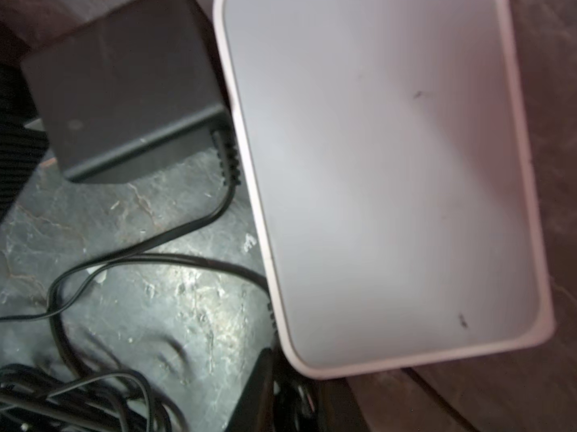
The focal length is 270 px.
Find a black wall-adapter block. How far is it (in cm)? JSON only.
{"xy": [126, 83], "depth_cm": 6.9}
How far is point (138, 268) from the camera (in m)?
0.101
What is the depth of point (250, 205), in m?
0.095
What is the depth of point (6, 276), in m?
0.106
